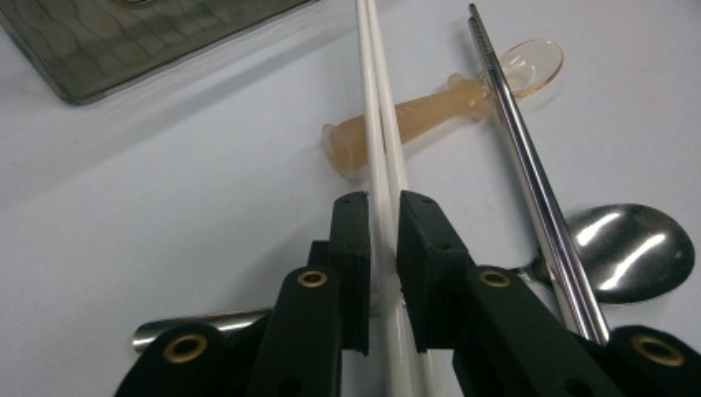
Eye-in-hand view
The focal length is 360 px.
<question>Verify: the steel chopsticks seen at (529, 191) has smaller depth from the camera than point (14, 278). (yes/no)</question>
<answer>no</answer>
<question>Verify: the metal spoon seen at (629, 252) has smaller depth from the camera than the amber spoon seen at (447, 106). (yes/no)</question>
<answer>yes</answer>
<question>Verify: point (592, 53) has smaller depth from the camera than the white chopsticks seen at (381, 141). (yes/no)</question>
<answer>no</answer>
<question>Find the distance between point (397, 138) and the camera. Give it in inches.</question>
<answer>5.3 in</answer>
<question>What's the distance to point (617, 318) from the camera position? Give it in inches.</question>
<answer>5.1 in</answer>
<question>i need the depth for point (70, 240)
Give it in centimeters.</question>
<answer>12.3 cm</answer>
